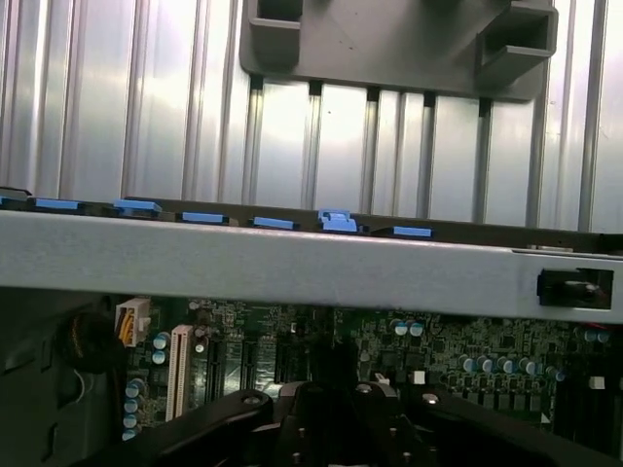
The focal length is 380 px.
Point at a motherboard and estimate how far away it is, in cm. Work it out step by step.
Pixel: (504, 365)
Edges: (128, 368), (571, 368)
Apparent size = 571 - 128 = 443 px
Real size ~ 28.0 cm
Distance = focal length * real size / apparent size = 380 * 28.0 / 443 = 24.0 cm
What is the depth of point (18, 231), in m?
0.084
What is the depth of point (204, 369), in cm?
23.1
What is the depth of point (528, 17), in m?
0.223
